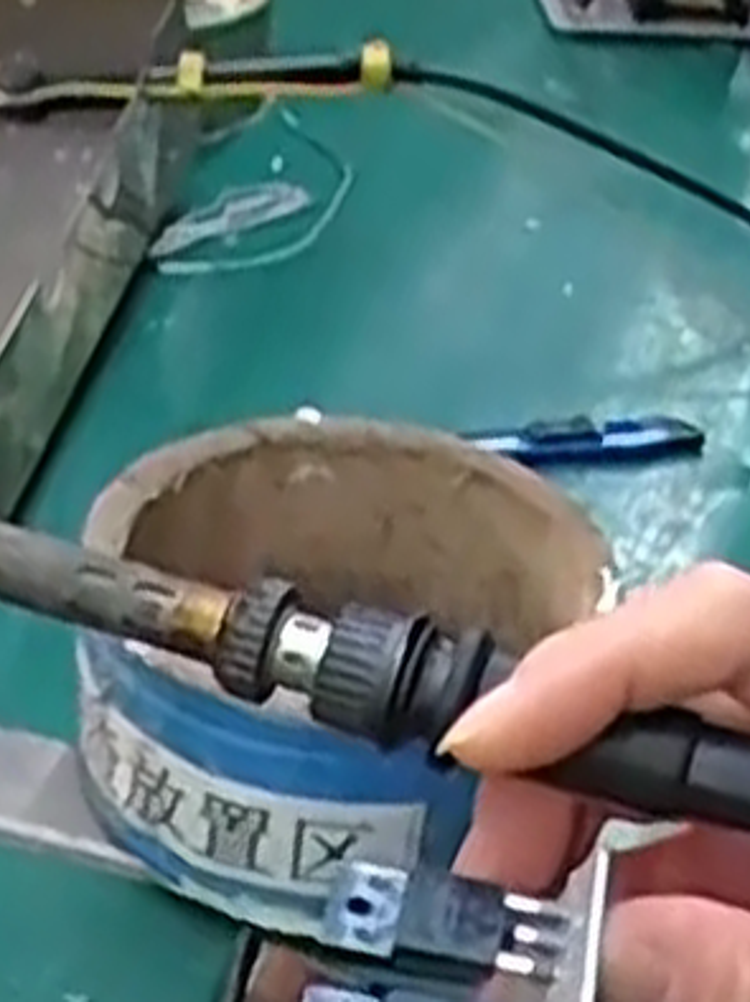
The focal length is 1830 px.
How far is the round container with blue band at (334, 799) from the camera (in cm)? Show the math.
Endpoints: (81, 538), (604, 538)
Physical size ≈ 12.5 cm
Apparent size = 604 - 81 = 523 px
Depth = focal length × physical size / apparent size = 1830 × 12.5 / 523 = 43.7 cm
